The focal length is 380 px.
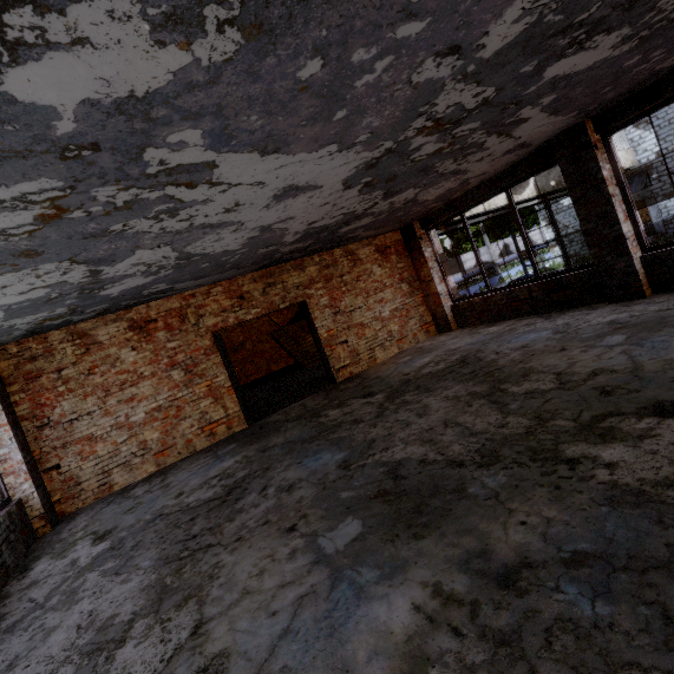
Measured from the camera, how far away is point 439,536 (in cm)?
265

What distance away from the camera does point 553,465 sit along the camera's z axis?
117 inches

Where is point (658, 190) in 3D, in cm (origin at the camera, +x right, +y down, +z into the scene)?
(1780, -817, 2139)

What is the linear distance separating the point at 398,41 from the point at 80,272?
13.6ft

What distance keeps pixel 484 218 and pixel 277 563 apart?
19414 millimetres

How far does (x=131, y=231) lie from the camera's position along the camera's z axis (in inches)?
150

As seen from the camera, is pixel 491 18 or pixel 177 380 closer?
pixel 491 18

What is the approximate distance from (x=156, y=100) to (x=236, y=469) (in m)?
4.90

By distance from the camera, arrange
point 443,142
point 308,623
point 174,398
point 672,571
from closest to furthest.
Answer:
point 672,571
point 308,623
point 443,142
point 174,398

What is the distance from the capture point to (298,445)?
18.7ft

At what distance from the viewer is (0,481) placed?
5734mm

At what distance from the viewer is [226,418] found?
807 cm

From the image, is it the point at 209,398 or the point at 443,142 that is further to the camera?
the point at 209,398

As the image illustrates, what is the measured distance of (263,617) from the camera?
98.2 inches

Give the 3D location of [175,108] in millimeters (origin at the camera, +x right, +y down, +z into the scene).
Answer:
(-992, -1402, 2235)

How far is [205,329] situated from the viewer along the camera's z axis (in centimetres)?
807

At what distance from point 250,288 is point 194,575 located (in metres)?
6.28

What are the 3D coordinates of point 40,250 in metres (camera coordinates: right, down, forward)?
(-2.79, -0.81, 3.43)

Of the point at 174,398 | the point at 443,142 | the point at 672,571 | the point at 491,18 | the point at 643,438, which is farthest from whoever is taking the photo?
the point at 174,398

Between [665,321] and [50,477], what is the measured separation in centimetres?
989

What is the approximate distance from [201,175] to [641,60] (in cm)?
543

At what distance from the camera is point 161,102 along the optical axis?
2.14 m

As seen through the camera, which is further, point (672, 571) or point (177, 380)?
point (177, 380)
